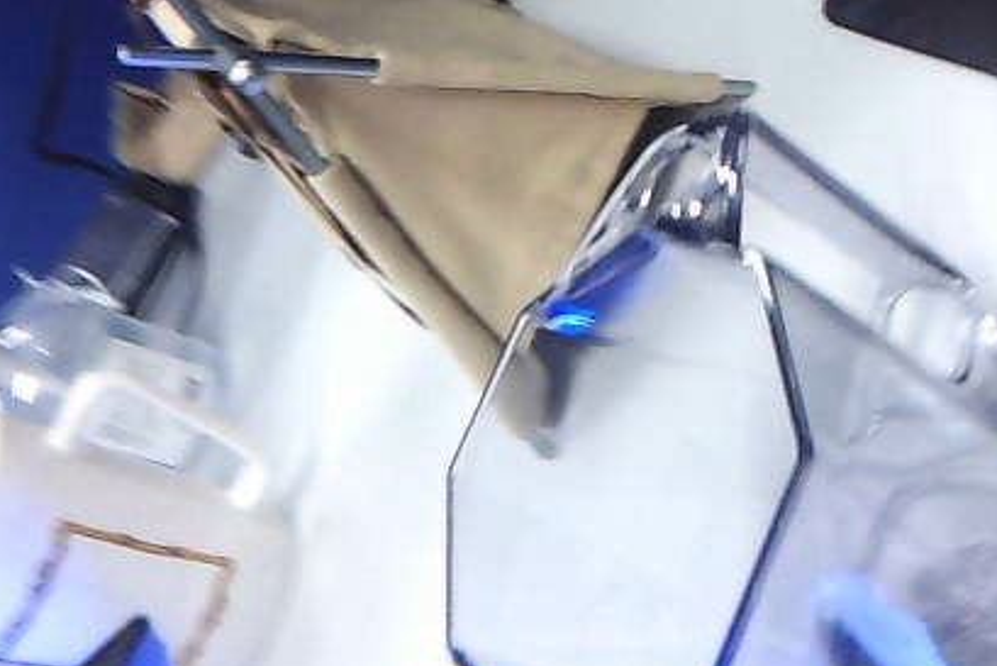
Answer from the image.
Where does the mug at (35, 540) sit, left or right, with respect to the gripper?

left

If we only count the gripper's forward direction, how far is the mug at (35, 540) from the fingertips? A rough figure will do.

0.19 meters

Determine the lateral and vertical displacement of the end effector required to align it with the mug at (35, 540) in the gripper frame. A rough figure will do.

left: 0.18 meters, down: 0.21 meters

